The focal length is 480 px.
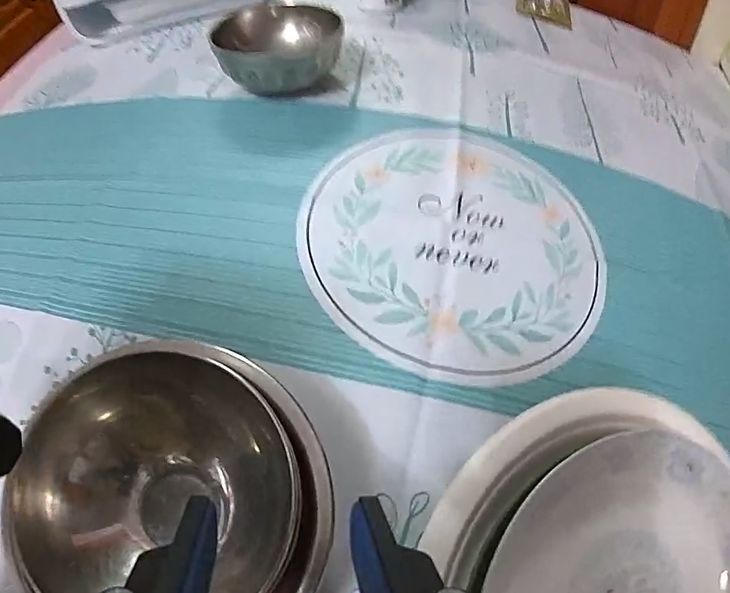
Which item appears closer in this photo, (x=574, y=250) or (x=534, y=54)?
(x=574, y=250)

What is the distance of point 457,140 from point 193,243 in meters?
0.207

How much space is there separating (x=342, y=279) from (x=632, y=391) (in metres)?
0.175

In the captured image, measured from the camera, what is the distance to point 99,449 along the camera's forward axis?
0.164 meters

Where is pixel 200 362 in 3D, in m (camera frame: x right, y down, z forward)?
(-0.069, 0.027, 0.192)

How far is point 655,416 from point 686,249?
0.163 metres

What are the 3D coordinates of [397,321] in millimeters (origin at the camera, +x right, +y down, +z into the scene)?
(18, 14, 264)

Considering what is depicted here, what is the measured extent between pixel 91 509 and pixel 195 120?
1.028 ft

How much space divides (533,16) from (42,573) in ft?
2.242

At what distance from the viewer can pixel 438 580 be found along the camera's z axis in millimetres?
83

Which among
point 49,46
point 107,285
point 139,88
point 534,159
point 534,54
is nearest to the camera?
point 107,285

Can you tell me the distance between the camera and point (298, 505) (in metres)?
0.163

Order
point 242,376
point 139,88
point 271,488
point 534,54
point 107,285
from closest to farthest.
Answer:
point 271,488 < point 242,376 < point 107,285 < point 139,88 < point 534,54

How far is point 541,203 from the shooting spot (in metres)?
0.319

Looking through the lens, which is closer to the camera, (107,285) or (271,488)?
(271,488)

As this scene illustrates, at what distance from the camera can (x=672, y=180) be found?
353 millimetres

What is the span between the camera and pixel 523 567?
0.183 meters

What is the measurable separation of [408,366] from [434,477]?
2.34 inches

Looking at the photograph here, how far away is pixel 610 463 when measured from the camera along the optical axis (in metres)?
0.195

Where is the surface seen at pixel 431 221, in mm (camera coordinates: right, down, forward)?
(43, -49, 305)

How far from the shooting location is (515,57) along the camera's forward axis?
432mm

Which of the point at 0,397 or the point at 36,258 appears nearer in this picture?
the point at 0,397

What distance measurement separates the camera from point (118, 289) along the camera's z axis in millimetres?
272
